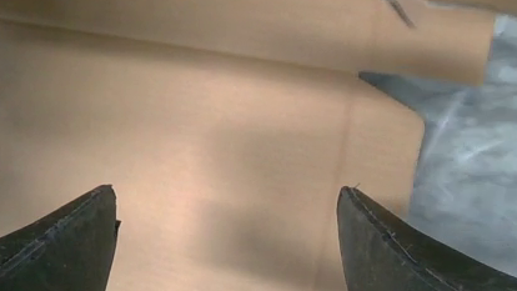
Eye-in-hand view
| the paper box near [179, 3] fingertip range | 4.2 inches |
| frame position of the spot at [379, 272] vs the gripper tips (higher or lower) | lower |
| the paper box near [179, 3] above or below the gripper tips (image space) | above |
